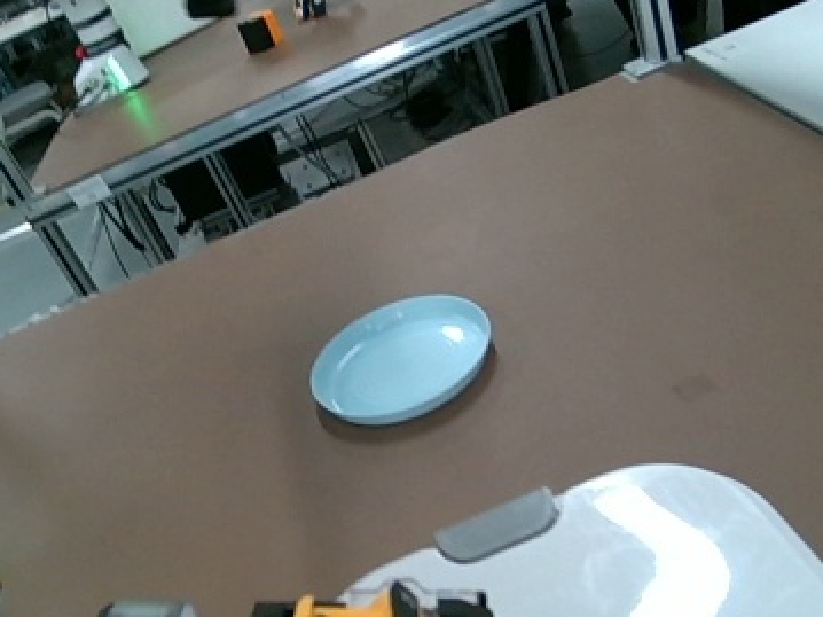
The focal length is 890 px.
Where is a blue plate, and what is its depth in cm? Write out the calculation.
Pixel: (411, 356)
Edge pixels: (312, 391), (490, 331)
Size in pixels = √((490 - 312)² + (391 - 331)²) = 188 px
Actual size ≈ 18.5 cm
Distance from the camera = focal length · actual size / size in pixels = 890 · 18.5 / 188 = 87.6 cm
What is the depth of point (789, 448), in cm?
63.2
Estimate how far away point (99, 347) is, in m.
1.204
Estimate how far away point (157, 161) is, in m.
1.919
